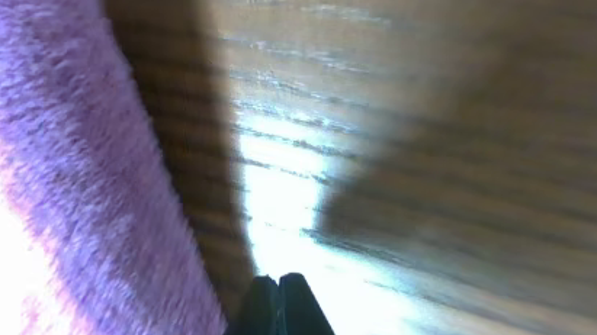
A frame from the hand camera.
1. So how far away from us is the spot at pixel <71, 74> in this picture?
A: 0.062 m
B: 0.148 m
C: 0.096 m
C
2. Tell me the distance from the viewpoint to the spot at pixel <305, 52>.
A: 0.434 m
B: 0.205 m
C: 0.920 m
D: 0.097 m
D
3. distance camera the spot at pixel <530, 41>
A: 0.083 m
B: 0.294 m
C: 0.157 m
A
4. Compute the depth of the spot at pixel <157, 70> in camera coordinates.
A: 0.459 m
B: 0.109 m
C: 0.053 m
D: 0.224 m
B
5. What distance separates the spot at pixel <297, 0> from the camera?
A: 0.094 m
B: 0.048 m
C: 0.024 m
A
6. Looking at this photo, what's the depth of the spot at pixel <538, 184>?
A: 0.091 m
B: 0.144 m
A
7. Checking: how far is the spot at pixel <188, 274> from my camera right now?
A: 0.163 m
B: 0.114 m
B
